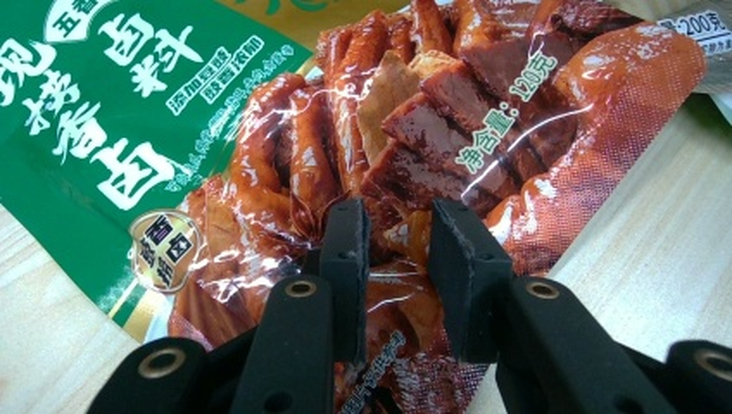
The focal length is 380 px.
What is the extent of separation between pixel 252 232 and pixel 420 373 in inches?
2.32

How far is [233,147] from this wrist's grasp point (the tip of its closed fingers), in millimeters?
57

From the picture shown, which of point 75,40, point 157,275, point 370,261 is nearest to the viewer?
point 370,261

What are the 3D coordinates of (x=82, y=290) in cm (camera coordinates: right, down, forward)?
(-9.2, 2.7, 12.1)

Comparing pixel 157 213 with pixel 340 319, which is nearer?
pixel 340 319

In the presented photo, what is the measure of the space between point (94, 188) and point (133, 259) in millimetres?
28

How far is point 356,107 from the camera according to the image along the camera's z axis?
0.095m

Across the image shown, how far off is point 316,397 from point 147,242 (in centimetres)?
9.2

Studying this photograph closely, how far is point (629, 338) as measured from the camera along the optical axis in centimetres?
10.5

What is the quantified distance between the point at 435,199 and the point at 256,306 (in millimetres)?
51

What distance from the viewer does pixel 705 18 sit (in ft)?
0.383

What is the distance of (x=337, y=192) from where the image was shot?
0.314ft

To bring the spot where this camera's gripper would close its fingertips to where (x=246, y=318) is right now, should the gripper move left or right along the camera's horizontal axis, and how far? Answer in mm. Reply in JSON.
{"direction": "left", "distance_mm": 39}

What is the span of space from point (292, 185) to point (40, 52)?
0.124 metres

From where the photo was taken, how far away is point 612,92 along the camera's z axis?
0.092 metres

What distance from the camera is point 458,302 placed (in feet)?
0.249

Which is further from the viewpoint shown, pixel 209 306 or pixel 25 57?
pixel 25 57

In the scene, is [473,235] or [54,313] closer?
[473,235]

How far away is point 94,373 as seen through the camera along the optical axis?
0.111 meters

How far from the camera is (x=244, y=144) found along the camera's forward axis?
116mm

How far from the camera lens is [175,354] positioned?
2.27 inches

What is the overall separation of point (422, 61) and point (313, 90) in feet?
0.096

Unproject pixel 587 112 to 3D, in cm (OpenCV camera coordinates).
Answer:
(5.5, -2.3, 9.2)

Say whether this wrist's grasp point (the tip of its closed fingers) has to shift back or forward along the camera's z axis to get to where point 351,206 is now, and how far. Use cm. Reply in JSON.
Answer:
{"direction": "back", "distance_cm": 2.5}

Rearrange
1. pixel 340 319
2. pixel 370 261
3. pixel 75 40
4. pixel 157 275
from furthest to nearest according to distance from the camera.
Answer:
pixel 75 40
pixel 157 275
pixel 370 261
pixel 340 319

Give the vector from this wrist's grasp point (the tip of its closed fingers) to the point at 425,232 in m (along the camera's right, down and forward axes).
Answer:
(0.005, -0.001, -0.021)

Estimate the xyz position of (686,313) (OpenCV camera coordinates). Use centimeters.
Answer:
(9.2, 3.1, 10.7)
